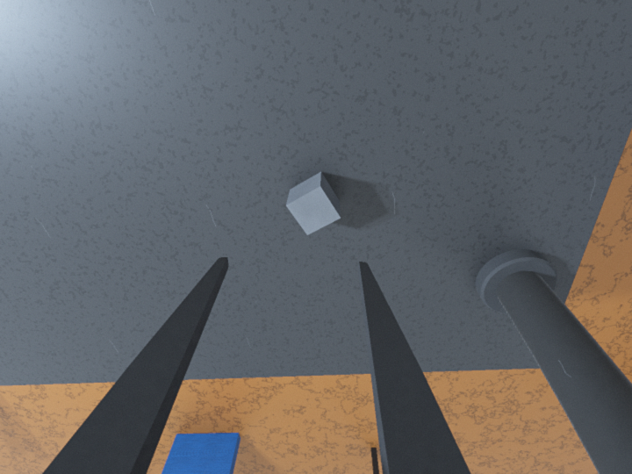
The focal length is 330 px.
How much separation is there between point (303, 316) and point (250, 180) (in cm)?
21.2

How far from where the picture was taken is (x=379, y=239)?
1.332 ft

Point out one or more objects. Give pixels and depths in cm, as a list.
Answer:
- cube [313, 204]: 33.9 cm

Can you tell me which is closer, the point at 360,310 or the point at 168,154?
the point at 168,154

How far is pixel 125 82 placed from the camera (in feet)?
1.06

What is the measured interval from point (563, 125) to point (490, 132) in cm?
7.0

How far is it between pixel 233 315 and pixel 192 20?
0.36 meters

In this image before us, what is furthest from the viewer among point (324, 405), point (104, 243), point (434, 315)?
point (324, 405)

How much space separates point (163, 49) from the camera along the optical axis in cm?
30.8

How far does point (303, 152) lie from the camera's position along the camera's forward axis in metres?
0.35

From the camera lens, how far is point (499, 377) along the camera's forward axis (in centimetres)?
167.4

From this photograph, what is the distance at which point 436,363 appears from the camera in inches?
20.45

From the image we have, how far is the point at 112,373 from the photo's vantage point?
55.9 centimetres

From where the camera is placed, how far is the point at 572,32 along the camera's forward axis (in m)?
0.29

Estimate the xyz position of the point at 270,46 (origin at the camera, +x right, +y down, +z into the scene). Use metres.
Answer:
(-0.041, -0.173, 0.304)

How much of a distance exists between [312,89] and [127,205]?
0.25 meters

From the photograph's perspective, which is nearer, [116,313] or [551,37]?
[551,37]

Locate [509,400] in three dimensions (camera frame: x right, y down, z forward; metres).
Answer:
(1.024, 0.866, 1.767)
